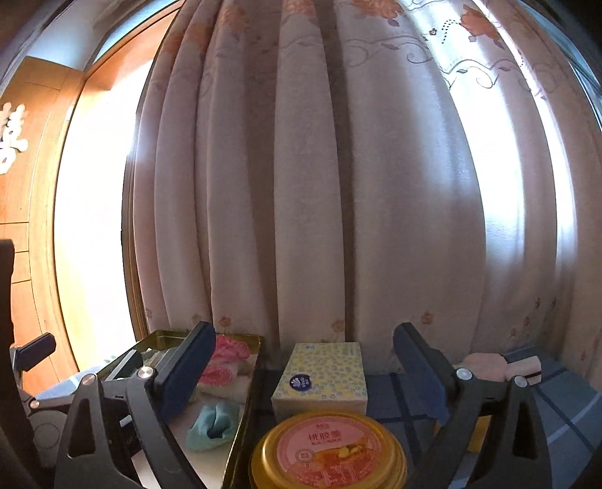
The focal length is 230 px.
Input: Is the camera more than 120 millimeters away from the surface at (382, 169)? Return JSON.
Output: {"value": true}
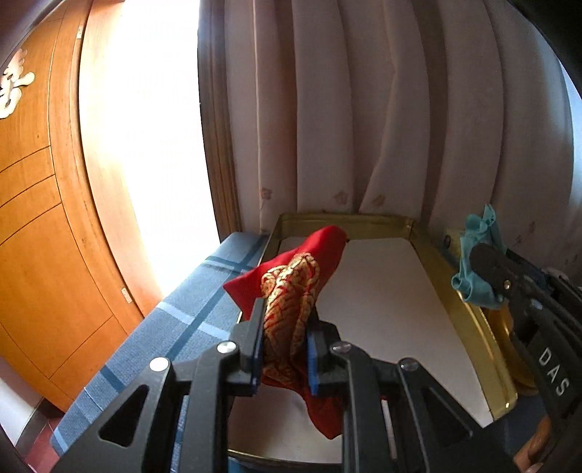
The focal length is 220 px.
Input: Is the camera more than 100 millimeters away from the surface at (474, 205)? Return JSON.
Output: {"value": true}
